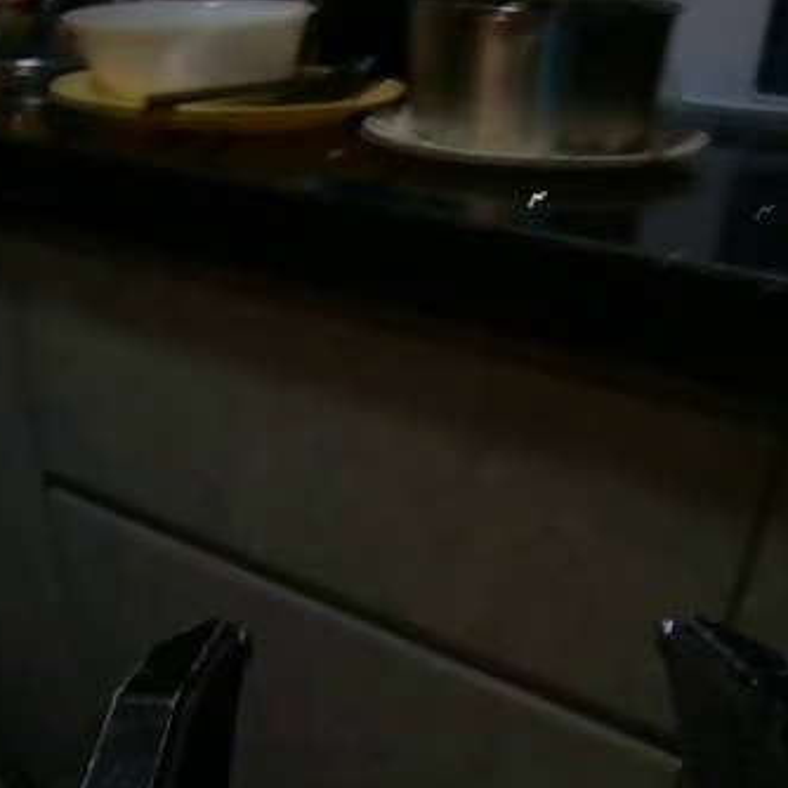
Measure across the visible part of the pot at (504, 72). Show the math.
Real size ≈ 12.9 cm
Endpoints: (412, 70), (660, 77)
Apparent size = √((660 - 412)² + (77 - 70)²) = 248 px
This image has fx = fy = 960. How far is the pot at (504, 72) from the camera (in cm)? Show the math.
Distance = focal length × real size / apparent size = 960 × 12.9 / 248 = 49.9 cm
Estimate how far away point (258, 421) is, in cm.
52.8
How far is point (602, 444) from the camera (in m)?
0.41
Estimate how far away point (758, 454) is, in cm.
37.4
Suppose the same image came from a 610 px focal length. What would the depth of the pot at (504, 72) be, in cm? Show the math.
Distance = focal length × real size / apparent size = 610 × 12.9 / 248 = 31.7 cm
